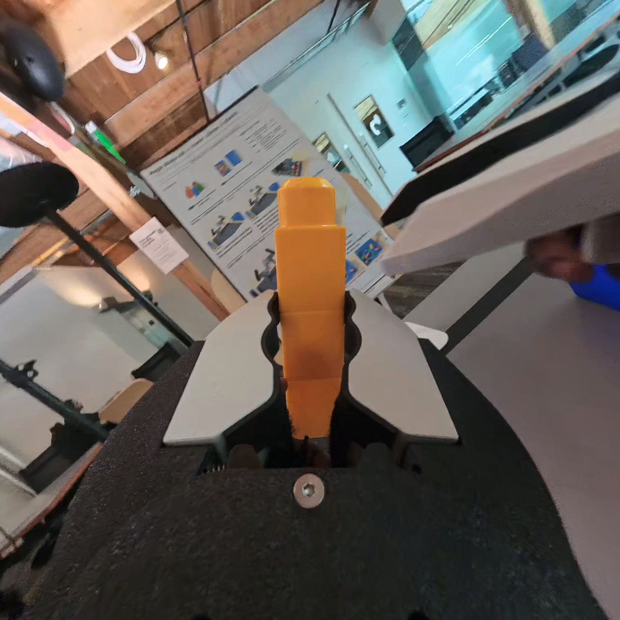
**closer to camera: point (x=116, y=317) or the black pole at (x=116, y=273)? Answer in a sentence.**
The black pole at (x=116, y=273) is nearer.

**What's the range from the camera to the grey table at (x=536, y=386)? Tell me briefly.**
Close to 1.1 ft.

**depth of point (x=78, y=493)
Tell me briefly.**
Around 0.2 ft.

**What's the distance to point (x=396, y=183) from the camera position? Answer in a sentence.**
It's about 16.1 ft away.

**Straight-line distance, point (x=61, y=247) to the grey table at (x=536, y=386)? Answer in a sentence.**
That's roughly 17.8 ft.

